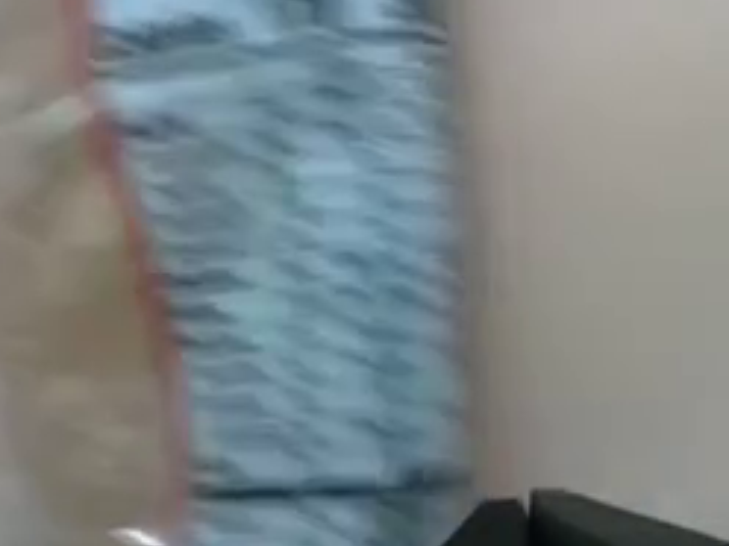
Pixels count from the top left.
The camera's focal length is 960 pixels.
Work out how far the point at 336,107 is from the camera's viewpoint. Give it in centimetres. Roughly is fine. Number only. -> 11
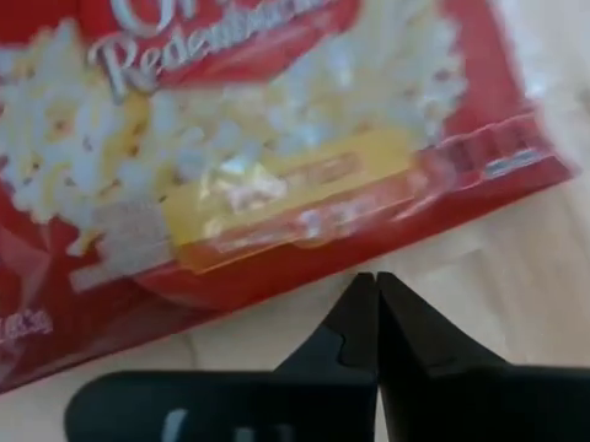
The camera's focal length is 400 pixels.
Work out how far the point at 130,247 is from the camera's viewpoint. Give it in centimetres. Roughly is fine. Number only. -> 10
